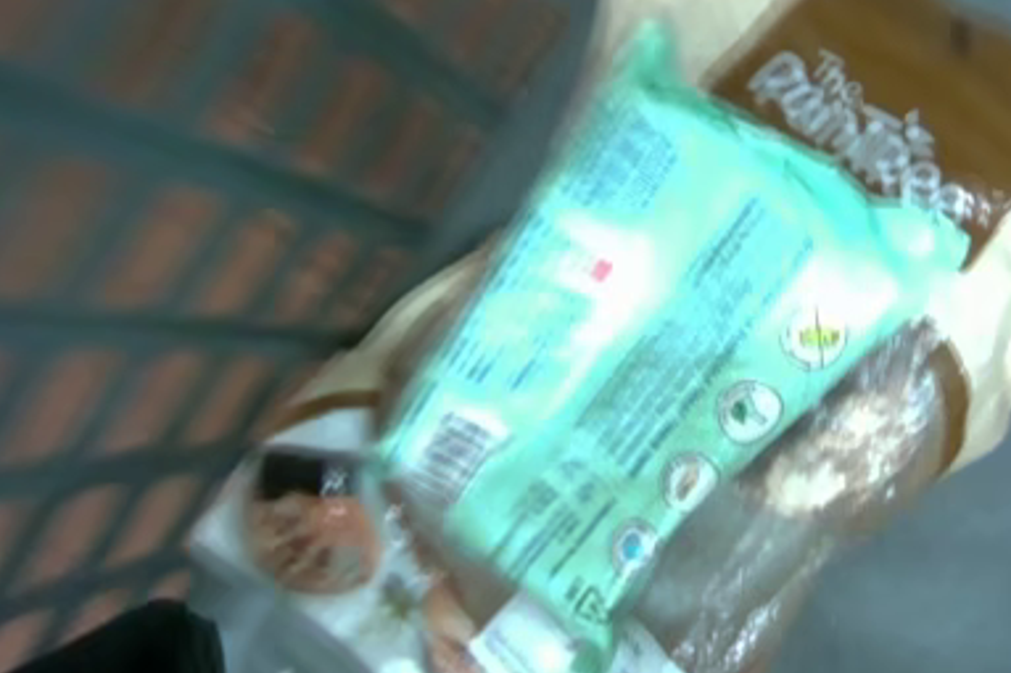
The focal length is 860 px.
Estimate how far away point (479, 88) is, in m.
0.202
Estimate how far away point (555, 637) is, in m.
0.203
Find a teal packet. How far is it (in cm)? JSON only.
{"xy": [703, 267], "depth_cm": 16.5}
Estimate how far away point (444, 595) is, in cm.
21.9
